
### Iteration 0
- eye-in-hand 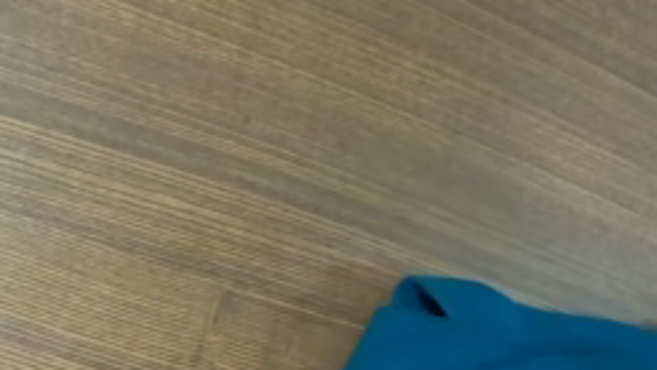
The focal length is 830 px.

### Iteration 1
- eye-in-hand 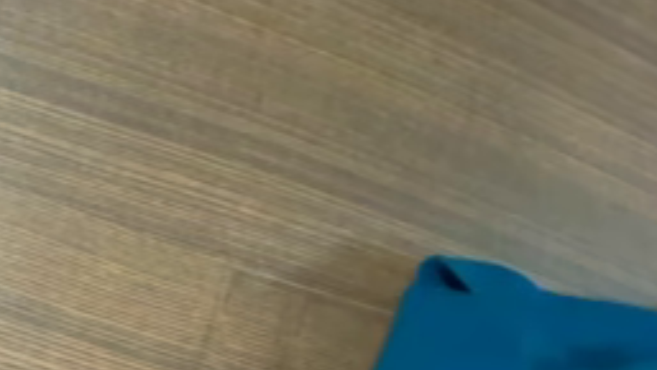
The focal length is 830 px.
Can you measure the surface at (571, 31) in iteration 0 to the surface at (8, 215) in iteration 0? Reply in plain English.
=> About 12.4 inches, straight-line.
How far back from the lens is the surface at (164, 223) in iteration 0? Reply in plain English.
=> 14.2 inches, roughly.
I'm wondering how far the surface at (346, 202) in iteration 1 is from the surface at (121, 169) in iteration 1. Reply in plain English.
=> Roughly 4.2 inches in a straight line.
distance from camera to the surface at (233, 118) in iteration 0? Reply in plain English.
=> 15.2 inches, roughly.
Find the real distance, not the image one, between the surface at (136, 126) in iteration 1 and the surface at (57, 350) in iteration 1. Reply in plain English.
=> Best guess: 4.0 inches.
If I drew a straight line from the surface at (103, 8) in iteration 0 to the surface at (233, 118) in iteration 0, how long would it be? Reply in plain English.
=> About 3.0 inches.
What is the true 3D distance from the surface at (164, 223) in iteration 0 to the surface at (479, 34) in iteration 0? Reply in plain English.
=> approx 7.8 inches
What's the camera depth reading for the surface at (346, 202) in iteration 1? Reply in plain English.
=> Maybe 15.4 inches.
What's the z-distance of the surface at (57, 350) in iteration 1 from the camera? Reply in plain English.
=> Depth: 12.7 inches.
